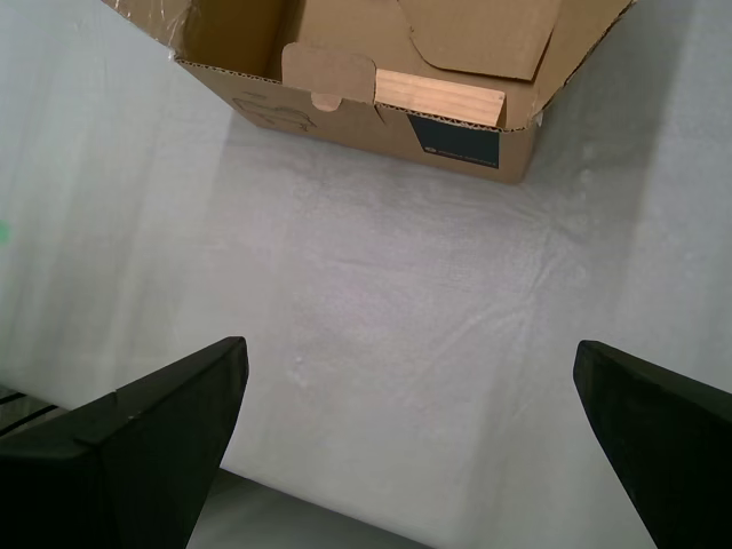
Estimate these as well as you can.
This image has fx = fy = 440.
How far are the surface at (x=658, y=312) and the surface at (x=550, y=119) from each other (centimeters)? 14.7 cm
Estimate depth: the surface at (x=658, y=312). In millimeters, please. 278 mm
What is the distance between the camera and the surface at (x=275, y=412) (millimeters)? 342 mm
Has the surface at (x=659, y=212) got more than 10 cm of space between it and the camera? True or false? True
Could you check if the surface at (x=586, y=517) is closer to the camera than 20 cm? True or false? False
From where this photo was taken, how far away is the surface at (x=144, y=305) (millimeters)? 384 mm
